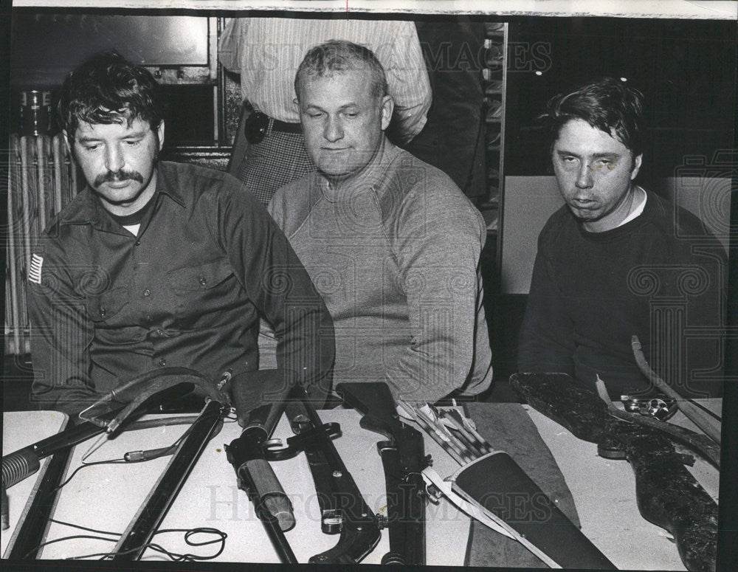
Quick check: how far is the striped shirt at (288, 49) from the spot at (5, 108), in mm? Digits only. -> 802
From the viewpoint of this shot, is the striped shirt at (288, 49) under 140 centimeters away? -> No.
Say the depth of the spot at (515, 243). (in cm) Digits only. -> 307.9
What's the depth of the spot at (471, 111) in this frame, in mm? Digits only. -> 3048
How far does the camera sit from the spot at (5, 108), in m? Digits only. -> 3.033
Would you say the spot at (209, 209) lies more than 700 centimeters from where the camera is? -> No.
